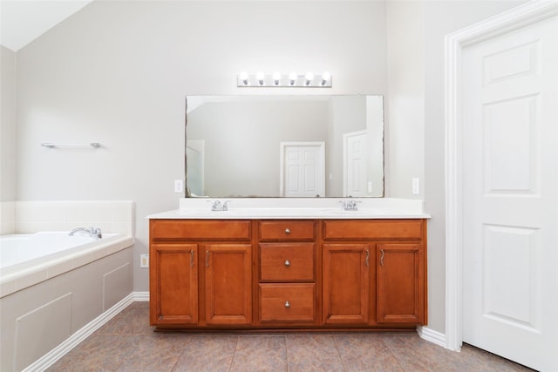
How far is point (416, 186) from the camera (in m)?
1.99
